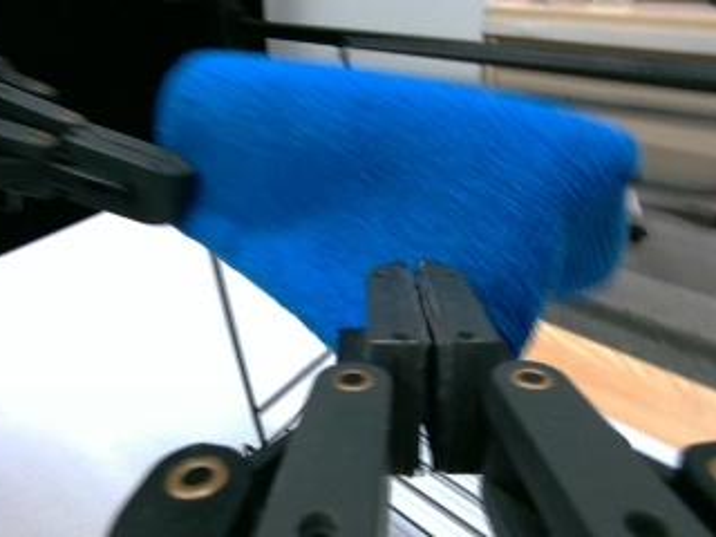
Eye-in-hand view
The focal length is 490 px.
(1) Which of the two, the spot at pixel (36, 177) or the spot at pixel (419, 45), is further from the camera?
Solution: the spot at pixel (419, 45)
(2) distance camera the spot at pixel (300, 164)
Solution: 6.3 inches
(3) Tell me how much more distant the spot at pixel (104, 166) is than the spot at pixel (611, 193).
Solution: 1.5 inches
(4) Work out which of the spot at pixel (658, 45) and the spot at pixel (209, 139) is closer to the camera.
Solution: the spot at pixel (209, 139)
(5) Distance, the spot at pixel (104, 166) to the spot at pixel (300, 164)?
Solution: 2.7 inches
